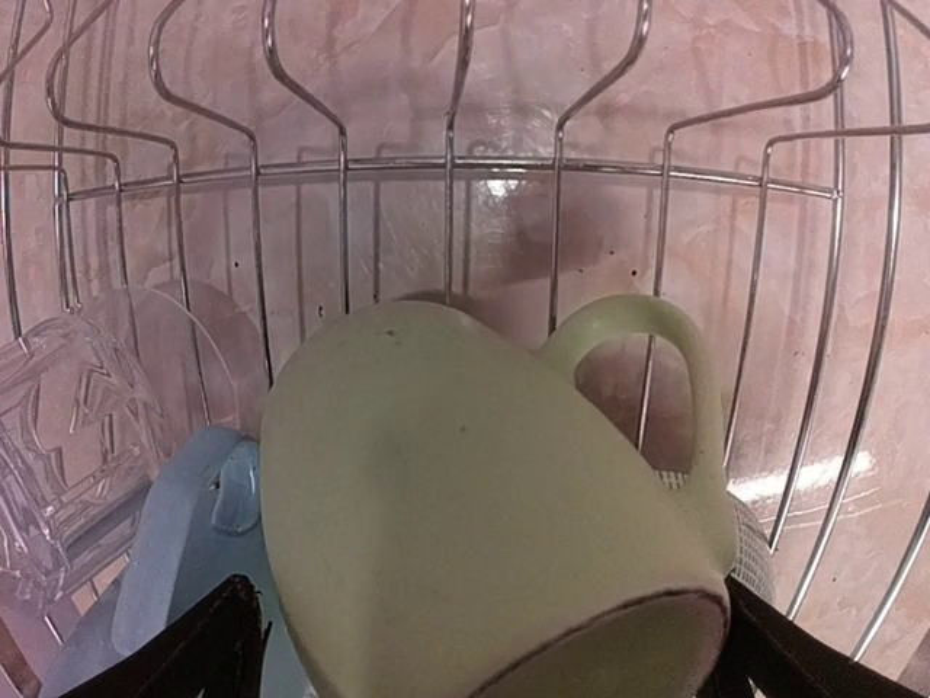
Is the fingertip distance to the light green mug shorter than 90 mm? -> Yep.
